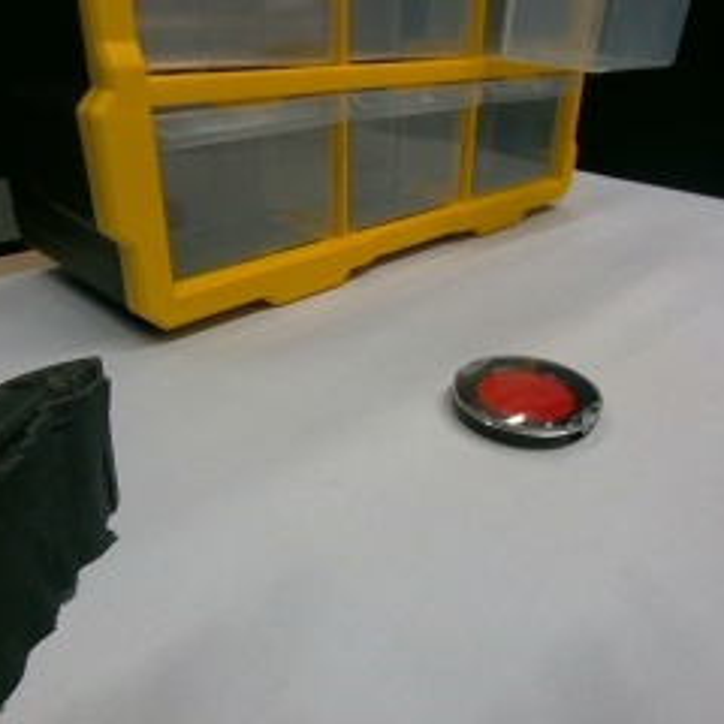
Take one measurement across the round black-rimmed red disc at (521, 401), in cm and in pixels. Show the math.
Real size: about 6.1 cm
Edges: (454, 401), (601, 401)
Size in pixels = 601 - 454 = 147 px
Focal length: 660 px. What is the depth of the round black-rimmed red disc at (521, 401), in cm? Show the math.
Depth = focal length * real size / size in pixels = 660 * 6.1 / 147 = 27.4 cm
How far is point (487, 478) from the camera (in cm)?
23.8
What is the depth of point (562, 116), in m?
0.517
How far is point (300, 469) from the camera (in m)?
0.239
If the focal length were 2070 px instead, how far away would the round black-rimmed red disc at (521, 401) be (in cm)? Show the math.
Depth = focal length * real size / size in pixels = 2070 * 6.1 / 147 = 85.9 cm
